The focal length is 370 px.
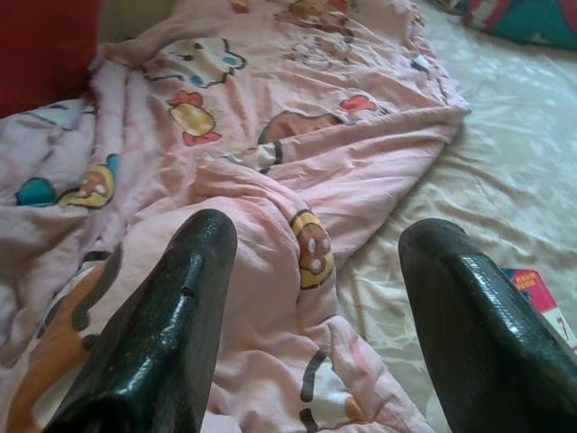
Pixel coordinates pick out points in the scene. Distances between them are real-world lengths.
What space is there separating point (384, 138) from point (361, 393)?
1.223ft

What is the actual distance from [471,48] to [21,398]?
43.57 inches

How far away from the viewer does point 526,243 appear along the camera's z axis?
0.505 meters

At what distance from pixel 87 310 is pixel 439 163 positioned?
21.74 inches

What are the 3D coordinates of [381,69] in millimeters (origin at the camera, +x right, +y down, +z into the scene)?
(194, -318, 763)

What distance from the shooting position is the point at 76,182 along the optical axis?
0.395m

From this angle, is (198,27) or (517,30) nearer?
(198,27)

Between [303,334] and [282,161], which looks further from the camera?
[282,161]

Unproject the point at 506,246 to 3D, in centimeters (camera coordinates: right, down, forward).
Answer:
(29.8, 3.6, 49.8)

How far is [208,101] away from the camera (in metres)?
0.619

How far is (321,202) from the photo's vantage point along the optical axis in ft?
1.410

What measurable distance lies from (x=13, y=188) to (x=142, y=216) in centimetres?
12.6

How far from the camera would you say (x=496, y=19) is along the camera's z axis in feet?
3.186

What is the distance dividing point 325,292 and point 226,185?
16.1 centimetres

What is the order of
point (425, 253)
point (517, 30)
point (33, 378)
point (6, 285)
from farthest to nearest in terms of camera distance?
point (517, 30)
point (6, 285)
point (33, 378)
point (425, 253)

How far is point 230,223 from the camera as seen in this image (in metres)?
0.107

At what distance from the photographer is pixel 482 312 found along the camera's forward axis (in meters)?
0.064

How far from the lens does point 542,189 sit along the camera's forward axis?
1.943 feet

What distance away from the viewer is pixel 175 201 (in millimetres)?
459

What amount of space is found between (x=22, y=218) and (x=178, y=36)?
0.571 meters

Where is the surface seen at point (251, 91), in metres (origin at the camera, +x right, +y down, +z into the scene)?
(-0.071, -0.236, 0.663)

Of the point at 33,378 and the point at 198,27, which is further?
the point at 198,27

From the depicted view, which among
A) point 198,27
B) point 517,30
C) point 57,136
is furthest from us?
point 517,30
